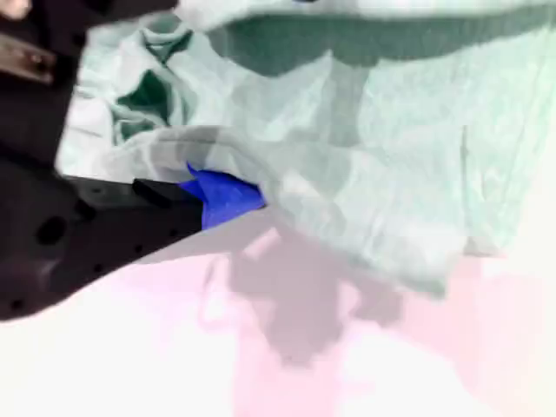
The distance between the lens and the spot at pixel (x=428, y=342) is 5 in.
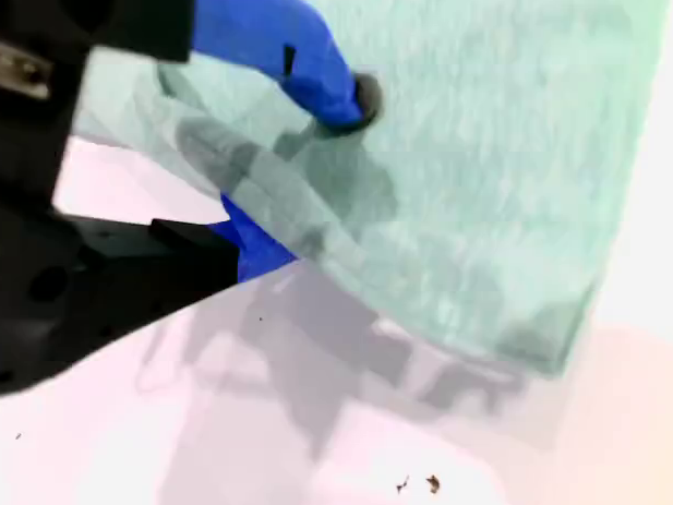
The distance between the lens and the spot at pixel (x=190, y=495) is 5 in.
